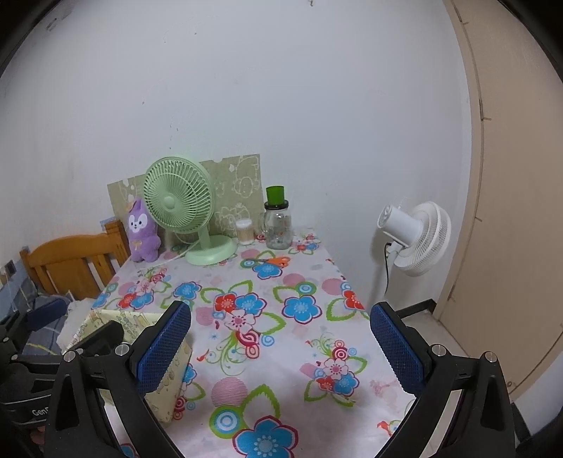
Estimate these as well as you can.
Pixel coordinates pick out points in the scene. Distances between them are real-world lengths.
Report the point-to-point distance between the spot at pixel (319,338) and the spot at pixel (329,251).
21.3 inches.
What's the range from the camera to the spot at pixel (319,338)?
14.0 inches.
Distance of the spot at pixel (178,269) from the lens?
23.5 inches.
